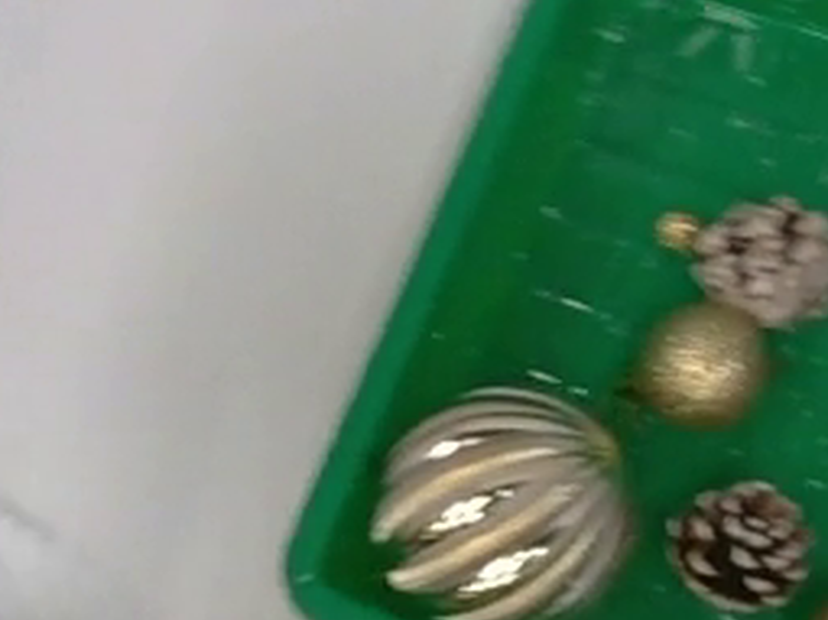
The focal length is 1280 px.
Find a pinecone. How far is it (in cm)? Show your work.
Pixel: (745, 540)
Edges: (696, 499), (790, 593)
Size in the image = √((790 − 696)² + (593 − 499)²) = 133 px
Actual size ≈ 3.7 cm
Depth = focal length × actual size / size in the image = 1280 × 3.7 / 133 = 35.6 cm
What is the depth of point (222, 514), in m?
0.43
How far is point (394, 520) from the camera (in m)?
0.35
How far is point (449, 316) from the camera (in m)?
0.38
